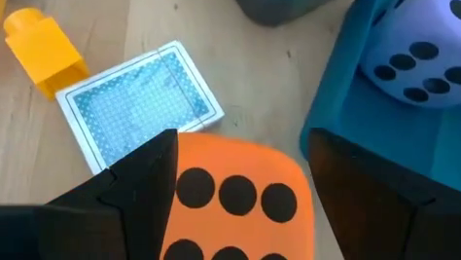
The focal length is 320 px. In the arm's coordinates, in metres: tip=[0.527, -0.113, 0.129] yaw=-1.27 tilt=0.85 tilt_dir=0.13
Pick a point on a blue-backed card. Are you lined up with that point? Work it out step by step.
Blue-backed card: pixel (142, 104)
Where the gripper would land, going straight down: (220, 163)
Error right in the picture ≈ -0.039 m
Error up in the picture ≈ 0.050 m
Picture right, in the arm's axes = (cos(yaw), sin(yaw)) = (cos(-1.27), sin(-1.27)) = (0.296, -0.955)
Picture up, in the arm's axes = (-sin(yaw), cos(yaw)) = (0.955, 0.296)
Move = error right × picture right + error up × picture up = -0.039 × (0.296, -0.955) + 0.050 × (0.955, 0.296) = (0.036, 0.052) m
Goal = tip + move = (0.527, -0.113) + (0.036, 0.052) = (0.563, -0.061) m
Length of the move = √(0.036² + 0.052²) = 0.063 m
Lined up (within 0.02 m)? 0.063 ≥ 0.02, so no
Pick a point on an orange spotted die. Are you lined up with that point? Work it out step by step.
Orange spotted die: pixel (233, 192)
Where the gripper would land, going straight down: (220, 163)
Error right in the picture ≈ 0.007 m
Error up in the picture ≈ -0.013 m
Picture right, in the arm's axes = (cos(yaw), sin(yaw)) = (cos(-1.27), sin(-1.27)) = (0.296, -0.955)
Picture up, in the arm's axes = (-sin(yaw), cos(yaw)) = (0.955, 0.296)
Move = error right × picture right + error up × picture up = 0.007 × (0.296, -0.955) + (-0.013) × (0.955, 0.296) = (-0.010, -0.011) m
Goal = tip + move = (0.527, -0.113) + (-0.010, -0.011) = (0.517, -0.124) m
Length of the move = √((-0.010)² + (-0.011)²) = 0.015 m
Lined up (within 0.02 m)? 0.015 < 0.02, so yes
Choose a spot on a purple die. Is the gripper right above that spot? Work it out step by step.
Purple die: pixel (443, 36)
Where the gripper would land, going straight down: (220, 163)
Error right in the picture ≈ 0.145 m
Error up in the picture ≈ 0.085 m
Picture right, in the arm's axes = (cos(yaw), sin(yaw)) = (cos(-1.27), sin(-1.27)) = (0.296, -0.955)
Picture up, in the arm's axes = (-sin(yaw), cos(yaw)) = (0.955, 0.296)
Move = error right × picture right + error up × picture up = 0.145 × (0.296, -0.955) + 0.085 × (0.955, 0.296) = (0.124, -0.113) m
Goal = tip + move = (0.527, -0.113) + (0.124, -0.113) = (0.651, -0.226) m
Length of the move = √(0.124² + (-0.113)²) = 0.168 m
Lined up (within 0.02 m)? 0.168 ≥ 0.02, so no
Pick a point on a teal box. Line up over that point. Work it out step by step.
Teal box: pixel (356, 104)
Where the gripper would land, going straight down: (220, 163)
Error right in the picture ≈ 0.131 m
Error up in the picture ≈ 0.070 m
Picture right, in the arm's axes = (cos(yaw), sin(yaw)) = (cos(-1.27), sin(-1.27)) = (0.296, -0.955)
Picture up, in the arm's axes = (-sin(yaw), cos(yaw)) = (0.955, 0.296)
Move = error right × picture right + error up × picture up = 0.131 × (0.296, -0.955) + 0.070 × (0.955, 0.296) = (0.106, -0.104) m
Goal = tip + move = (0.527, -0.113) + (0.106, -0.104) = (0.633, -0.217) m
Length of the move = √(0.106² + (-0.104)²) = 0.148 m
Lined up to begin with (within 0.02 m)? 0.148 ≥ 0.02, so no
